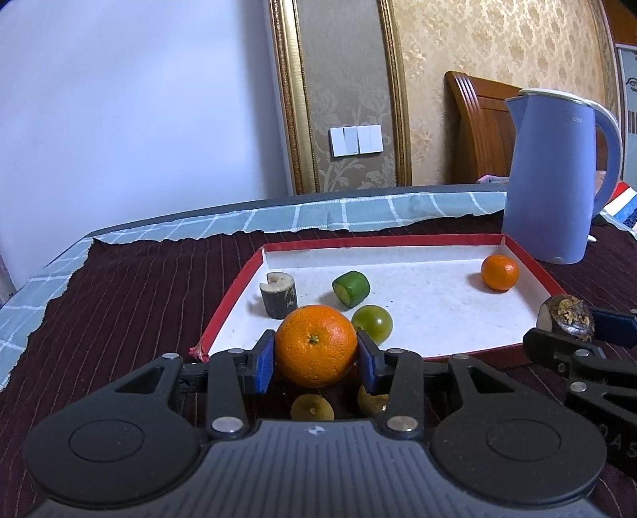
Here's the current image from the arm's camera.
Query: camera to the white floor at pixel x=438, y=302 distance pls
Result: 28.0 cm
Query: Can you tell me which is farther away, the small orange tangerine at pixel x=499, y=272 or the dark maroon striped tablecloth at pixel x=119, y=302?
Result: The dark maroon striped tablecloth
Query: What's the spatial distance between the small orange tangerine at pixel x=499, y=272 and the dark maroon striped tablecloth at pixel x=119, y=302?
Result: 47.2 cm
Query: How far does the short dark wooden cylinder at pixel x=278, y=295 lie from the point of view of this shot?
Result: 27.3 cm
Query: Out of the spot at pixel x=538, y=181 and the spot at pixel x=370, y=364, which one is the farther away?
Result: The spot at pixel x=538, y=181
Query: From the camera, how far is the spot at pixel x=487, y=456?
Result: 4.4 cm
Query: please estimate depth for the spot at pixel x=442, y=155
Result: 103.1 cm
